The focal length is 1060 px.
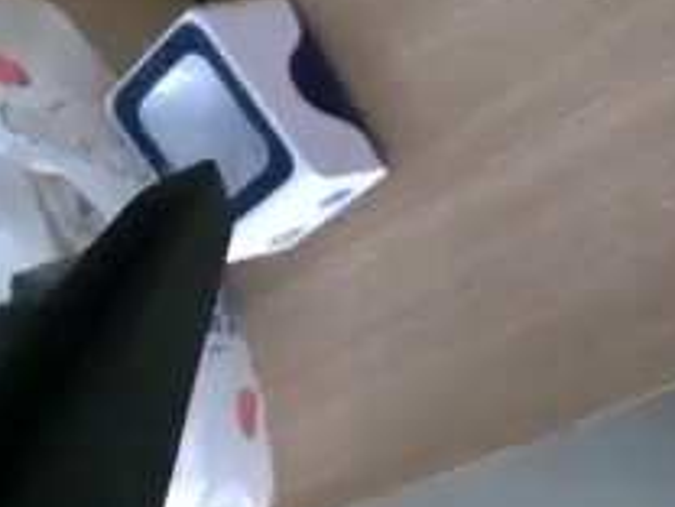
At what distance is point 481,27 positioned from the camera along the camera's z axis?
497 millimetres

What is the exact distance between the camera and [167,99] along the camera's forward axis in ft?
1.83

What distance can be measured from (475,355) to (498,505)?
3.406 feet

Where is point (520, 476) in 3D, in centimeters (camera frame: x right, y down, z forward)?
(26.1, 31.4, 147.3)

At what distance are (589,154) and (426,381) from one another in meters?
0.16

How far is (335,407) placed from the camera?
24.34 inches

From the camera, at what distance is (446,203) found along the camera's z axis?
0.53m

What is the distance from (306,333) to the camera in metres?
0.62

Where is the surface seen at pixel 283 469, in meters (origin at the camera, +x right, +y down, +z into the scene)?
(-0.028, 0.130, 0.659)

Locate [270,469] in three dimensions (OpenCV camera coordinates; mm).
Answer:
(-36, 130, 660)

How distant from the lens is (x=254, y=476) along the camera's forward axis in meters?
0.65

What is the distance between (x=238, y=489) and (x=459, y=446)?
143 millimetres

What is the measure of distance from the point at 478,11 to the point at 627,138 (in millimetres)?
95

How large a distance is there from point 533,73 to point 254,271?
0.740 feet

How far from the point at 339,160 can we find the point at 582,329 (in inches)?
5.81

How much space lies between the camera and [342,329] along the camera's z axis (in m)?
0.60

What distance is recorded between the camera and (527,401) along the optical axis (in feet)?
1.74

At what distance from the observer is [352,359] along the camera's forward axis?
23.69 inches
